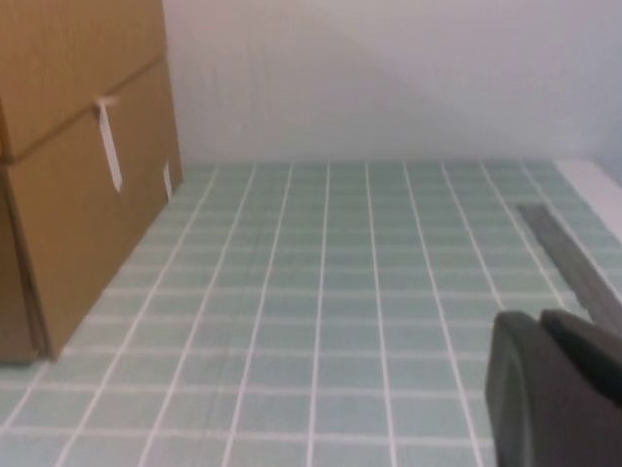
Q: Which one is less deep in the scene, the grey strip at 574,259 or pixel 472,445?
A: pixel 472,445
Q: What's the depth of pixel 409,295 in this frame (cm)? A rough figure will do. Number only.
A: 49
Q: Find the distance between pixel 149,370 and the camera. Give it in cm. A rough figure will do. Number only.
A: 41
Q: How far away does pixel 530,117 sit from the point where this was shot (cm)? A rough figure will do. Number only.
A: 74
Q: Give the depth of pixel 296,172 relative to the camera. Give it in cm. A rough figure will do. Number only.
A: 75
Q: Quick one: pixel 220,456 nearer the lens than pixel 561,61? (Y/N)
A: Y
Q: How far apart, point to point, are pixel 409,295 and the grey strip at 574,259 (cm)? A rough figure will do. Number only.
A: 16
